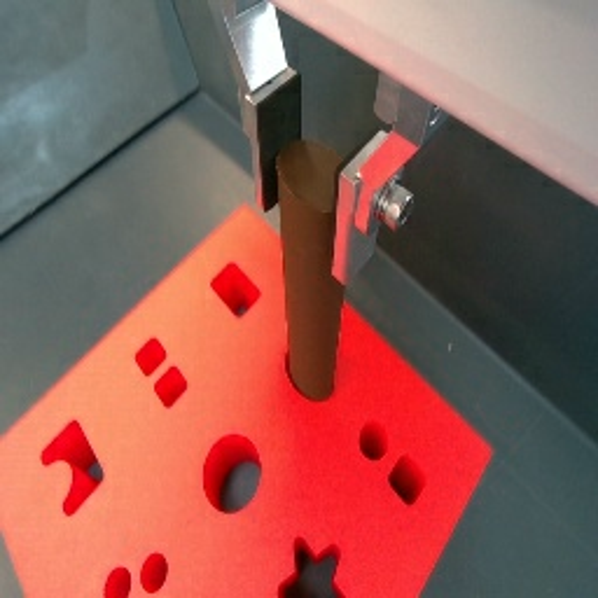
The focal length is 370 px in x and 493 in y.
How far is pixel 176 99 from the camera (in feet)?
1.451

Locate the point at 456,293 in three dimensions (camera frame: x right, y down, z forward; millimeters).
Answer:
(139, -4, 307)

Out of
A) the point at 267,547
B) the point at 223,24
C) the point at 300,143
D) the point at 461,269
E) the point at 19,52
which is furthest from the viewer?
the point at 19,52

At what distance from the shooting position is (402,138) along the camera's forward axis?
114 mm

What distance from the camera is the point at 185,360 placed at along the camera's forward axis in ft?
0.830

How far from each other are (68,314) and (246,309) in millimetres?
165

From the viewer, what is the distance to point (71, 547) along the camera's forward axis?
8.13 inches

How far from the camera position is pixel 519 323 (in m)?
0.277

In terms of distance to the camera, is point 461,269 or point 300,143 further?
point 461,269

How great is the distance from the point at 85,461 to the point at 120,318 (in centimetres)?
10.0

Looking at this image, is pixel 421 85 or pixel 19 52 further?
pixel 19 52

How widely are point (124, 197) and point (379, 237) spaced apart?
26.7 centimetres

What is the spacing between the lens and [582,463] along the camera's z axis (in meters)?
0.265

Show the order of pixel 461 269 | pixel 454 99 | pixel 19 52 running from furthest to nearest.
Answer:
pixel 19 52 → pixel 461 269 → pixel 454 99

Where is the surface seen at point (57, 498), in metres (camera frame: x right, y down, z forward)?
(-0.142, 0.090, 0.217)

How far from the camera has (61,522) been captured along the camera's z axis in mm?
212

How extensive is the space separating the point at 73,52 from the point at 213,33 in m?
0.153

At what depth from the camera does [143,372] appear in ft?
0.875

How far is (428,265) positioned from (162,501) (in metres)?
0.247

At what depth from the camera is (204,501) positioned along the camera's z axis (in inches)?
8.47

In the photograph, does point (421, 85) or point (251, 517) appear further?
point (251, 517)

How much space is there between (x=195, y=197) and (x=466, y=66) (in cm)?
35.0

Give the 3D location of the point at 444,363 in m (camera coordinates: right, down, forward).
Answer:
(0.126, 0.040, 0.300)
